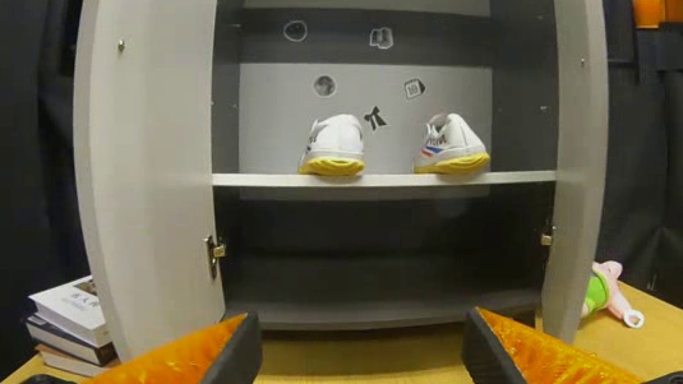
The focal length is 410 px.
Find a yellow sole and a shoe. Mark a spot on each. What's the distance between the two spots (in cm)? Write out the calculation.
Yellow sole: at (324, 166), depth ~ 46.8 cm
Shoe: at (450, 153), depth ~ 46.5 cm
Gap across the image ~ 14.5 cm
Depth gap = 46.8 - 46.5 = 0.3 cm
Distance = sqrt(gap across the image**2 + depth gap**2) = sqrt(14.5**2 + 0.3**2) = 14.5 cm
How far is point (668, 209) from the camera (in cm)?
99.6
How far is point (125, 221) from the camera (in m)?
0.25
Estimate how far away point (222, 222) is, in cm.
52.9
